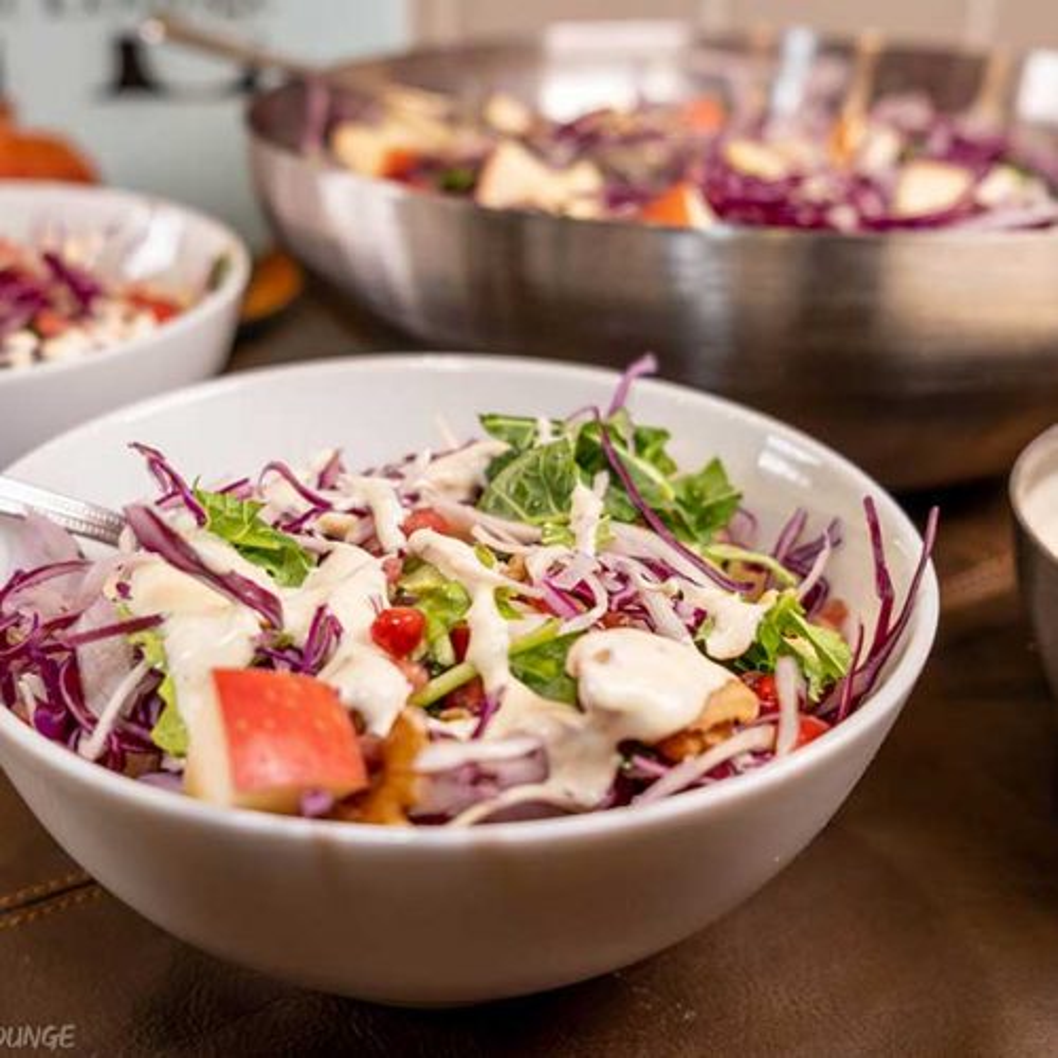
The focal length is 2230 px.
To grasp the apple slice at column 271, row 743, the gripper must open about 1.1 in.
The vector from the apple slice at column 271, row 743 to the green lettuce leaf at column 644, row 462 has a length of 5.4 in.
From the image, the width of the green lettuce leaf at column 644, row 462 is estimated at 1.2 in.
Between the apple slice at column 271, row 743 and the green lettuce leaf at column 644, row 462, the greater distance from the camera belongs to the green lettuce leaf.
